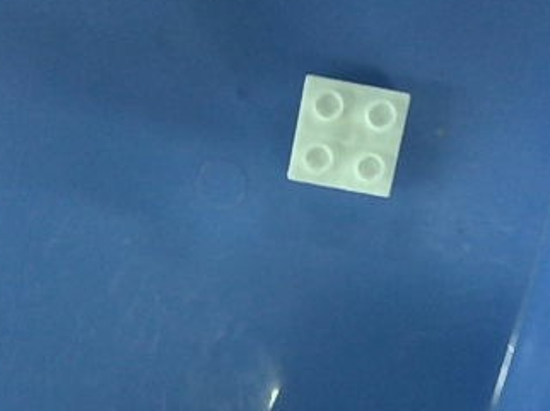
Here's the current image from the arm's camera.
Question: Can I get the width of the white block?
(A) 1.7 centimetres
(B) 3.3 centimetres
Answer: (B)

